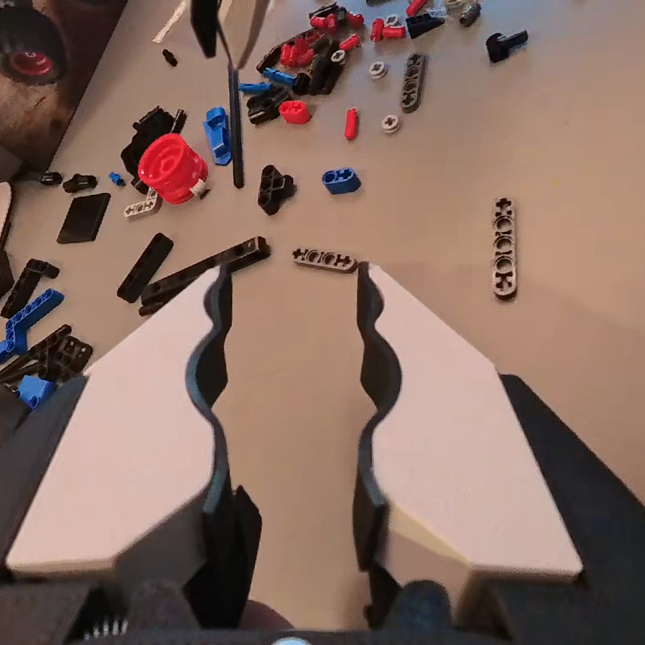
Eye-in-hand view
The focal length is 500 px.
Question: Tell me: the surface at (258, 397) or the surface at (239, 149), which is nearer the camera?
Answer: The surface at (258, 397).

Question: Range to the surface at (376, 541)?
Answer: About 7.3 cm.

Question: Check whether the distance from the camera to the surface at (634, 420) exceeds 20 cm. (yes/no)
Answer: No.

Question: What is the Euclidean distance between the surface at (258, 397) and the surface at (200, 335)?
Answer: About 10.4 cm.

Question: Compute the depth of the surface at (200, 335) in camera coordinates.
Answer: About 10.1 cm.

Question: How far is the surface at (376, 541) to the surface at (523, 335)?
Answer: About 11.4 cm.

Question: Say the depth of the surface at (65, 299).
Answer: About 28.1 cm.

